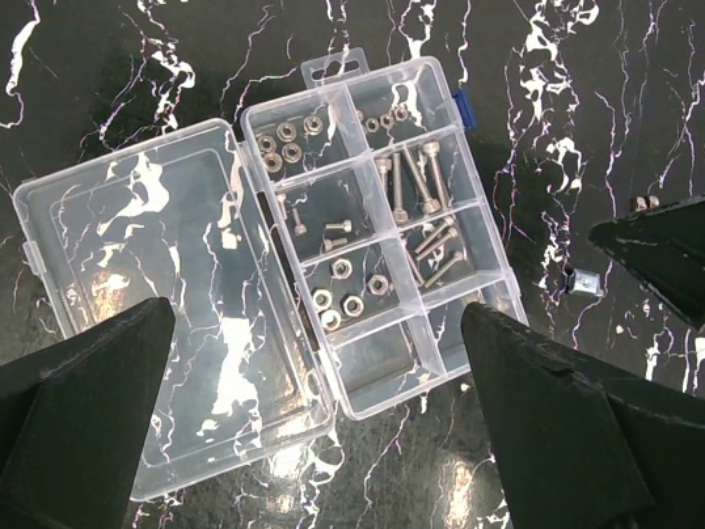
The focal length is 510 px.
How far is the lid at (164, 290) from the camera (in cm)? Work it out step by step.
Actual size: about 20.9 cm
Endpoints: (114, 152), (230, 468)
Size in the image = sqrt((230 - 114)^2 + (468 - 152)^2) = 337 px
Distance from the camera = focal length * actual size / size in the image = 510 * 20.9 / 337 = 31.6 cm
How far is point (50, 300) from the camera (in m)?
0.298
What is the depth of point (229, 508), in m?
0.327
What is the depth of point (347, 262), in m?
0.343
